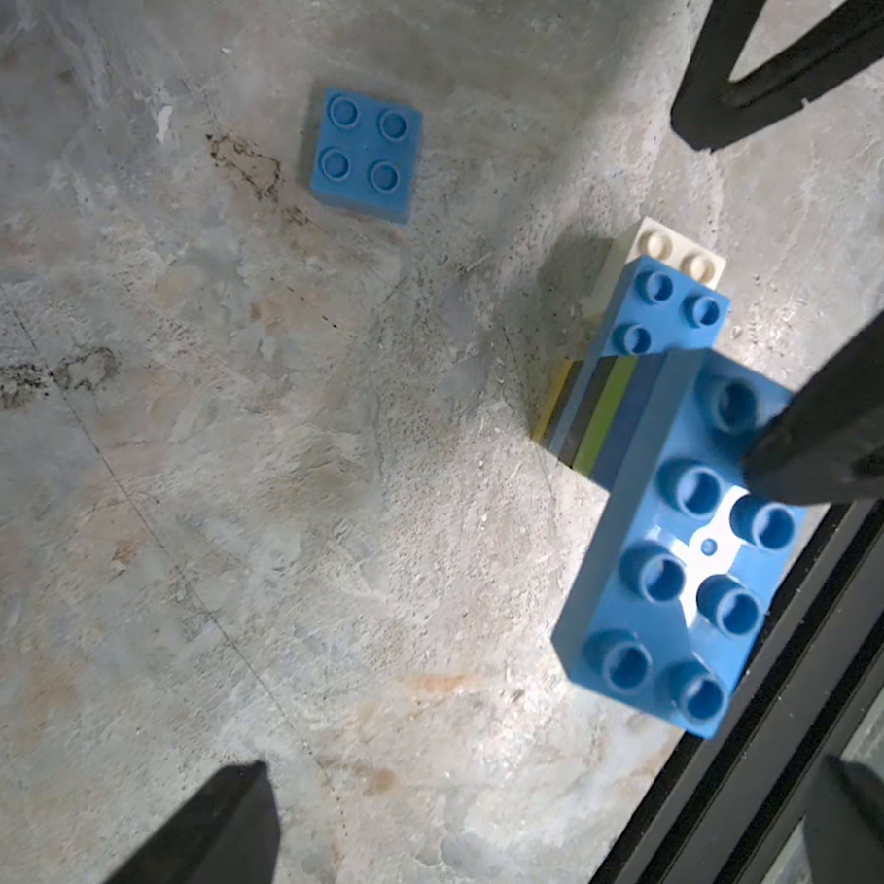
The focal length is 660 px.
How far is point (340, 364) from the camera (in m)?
0.239
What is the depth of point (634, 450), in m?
0.134
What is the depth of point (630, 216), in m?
0.252
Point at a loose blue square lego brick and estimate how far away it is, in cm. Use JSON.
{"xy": [367, 153], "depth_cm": 21.6}
